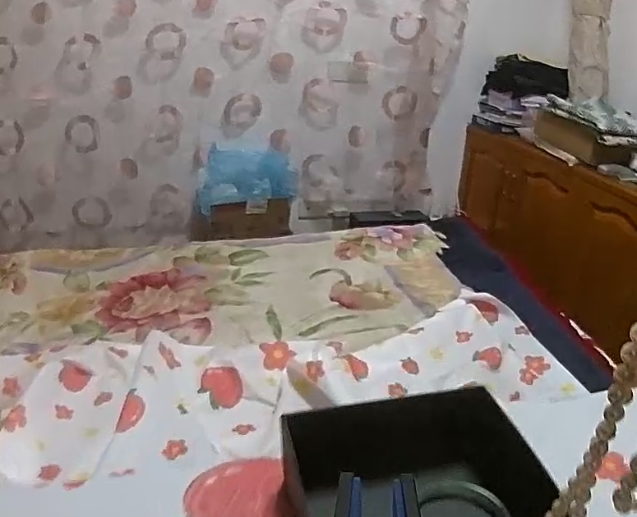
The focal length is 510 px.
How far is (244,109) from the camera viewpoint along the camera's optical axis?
196.5cm

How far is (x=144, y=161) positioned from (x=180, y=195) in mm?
213

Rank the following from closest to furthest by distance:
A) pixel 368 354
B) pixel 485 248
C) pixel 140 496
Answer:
pixel 140 496, pixel 368 354, pixel 485 248

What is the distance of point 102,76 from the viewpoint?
1.728 m

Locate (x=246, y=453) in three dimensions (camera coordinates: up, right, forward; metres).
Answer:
(-0.261, -0.103, 0.649)

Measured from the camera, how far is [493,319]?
0.975 m

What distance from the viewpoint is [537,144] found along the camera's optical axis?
179.8 cm

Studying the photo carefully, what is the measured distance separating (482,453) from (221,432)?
0.486m

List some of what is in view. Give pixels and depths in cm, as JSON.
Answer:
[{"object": "black box", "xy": [378, 437], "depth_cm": 28.4}]

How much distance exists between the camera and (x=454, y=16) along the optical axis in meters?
1.957

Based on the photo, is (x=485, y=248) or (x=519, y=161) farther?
(x=519, y=161)

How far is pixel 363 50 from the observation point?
6.413 ft

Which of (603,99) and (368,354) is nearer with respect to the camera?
(368,354)

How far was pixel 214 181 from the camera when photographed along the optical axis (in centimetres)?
198.2

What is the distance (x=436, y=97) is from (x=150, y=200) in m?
1.264

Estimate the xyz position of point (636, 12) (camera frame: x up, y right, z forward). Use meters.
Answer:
(1.112, 1.242, 1.626)

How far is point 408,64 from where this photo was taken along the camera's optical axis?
199.9 cm

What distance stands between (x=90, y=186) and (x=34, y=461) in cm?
150.4
